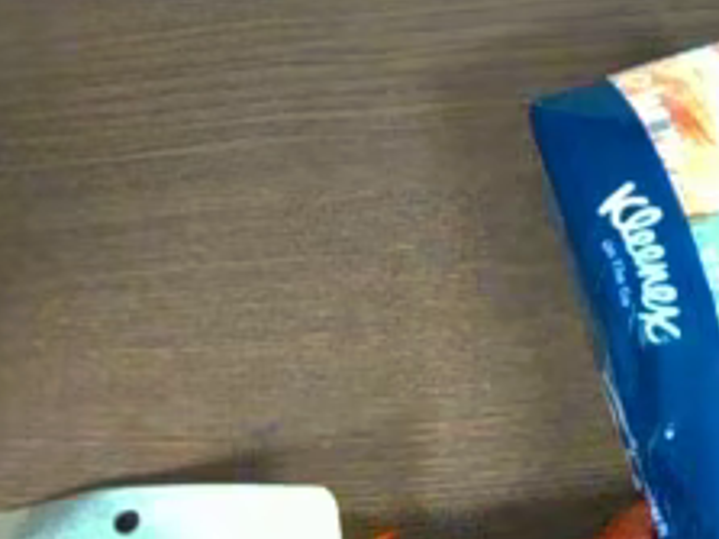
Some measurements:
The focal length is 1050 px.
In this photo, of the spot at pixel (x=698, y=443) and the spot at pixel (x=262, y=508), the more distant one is the spot at pixel (x=262, y=508).
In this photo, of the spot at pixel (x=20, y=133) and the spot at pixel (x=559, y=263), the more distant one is the spot at pixel (x=20, y=133).
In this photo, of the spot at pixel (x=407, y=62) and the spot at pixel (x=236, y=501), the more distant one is the spot at pixel (x=407, y=62).
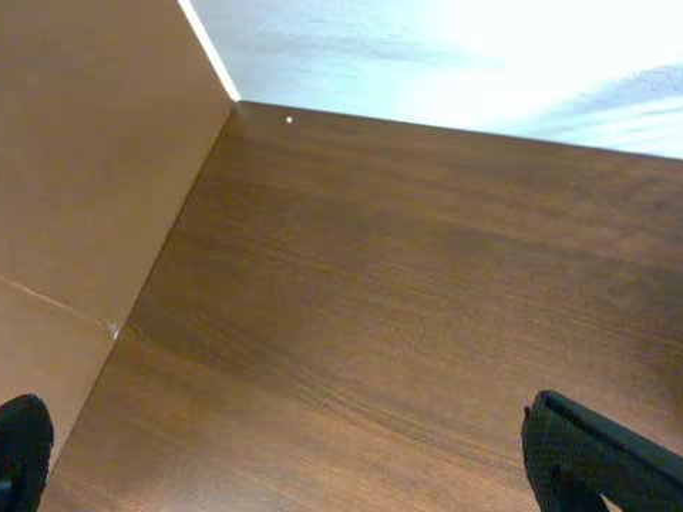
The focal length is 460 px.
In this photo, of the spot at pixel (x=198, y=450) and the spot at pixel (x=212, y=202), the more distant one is the spot at pixel (x=212, y=202).
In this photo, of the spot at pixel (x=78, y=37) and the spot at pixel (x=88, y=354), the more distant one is the spot at pixel (x=88, y=354).
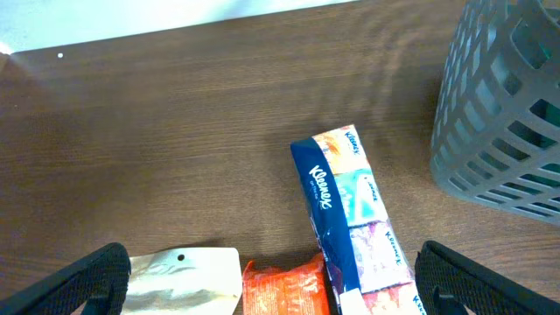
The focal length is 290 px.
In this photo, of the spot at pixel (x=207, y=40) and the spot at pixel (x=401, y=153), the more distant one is the spot at pixel (x=207, y=40).
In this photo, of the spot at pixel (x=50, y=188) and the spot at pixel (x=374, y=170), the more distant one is the spot at pixel (x=50, y=188).
